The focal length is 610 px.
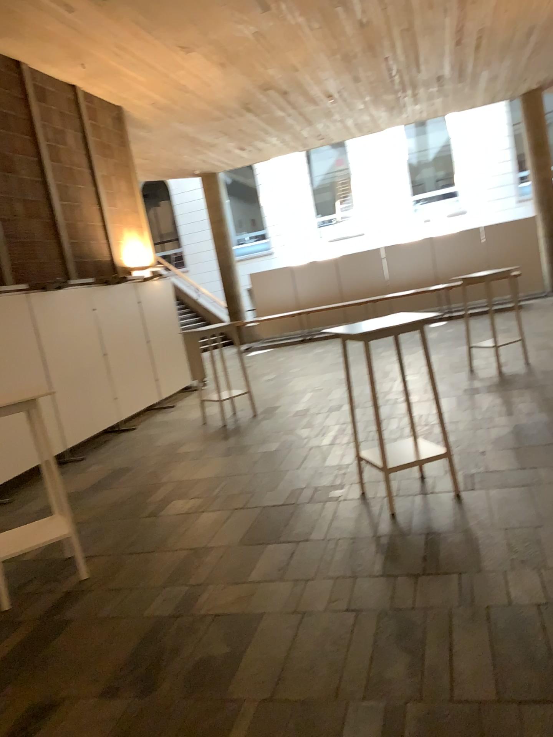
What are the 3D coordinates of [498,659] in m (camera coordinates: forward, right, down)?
(2.35, 0.86, 1.15)

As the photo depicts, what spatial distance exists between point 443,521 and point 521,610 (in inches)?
40.3

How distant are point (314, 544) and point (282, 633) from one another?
0.91 m

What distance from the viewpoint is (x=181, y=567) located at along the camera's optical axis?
3.67 m

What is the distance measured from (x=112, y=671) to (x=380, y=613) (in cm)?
123

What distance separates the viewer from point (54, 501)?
3.77 m

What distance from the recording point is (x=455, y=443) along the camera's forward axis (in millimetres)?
4938

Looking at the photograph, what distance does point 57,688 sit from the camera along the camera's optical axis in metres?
2.69

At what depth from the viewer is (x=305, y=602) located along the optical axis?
303 cm

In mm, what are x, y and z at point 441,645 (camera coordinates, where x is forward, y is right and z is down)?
(2504, 676, 1161)

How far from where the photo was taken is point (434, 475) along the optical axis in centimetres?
442

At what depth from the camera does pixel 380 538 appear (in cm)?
358

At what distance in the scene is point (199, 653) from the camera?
2744 mm

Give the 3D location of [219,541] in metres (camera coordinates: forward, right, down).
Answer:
(3.95, -0.36, 1.16)

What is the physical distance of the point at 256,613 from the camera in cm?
300
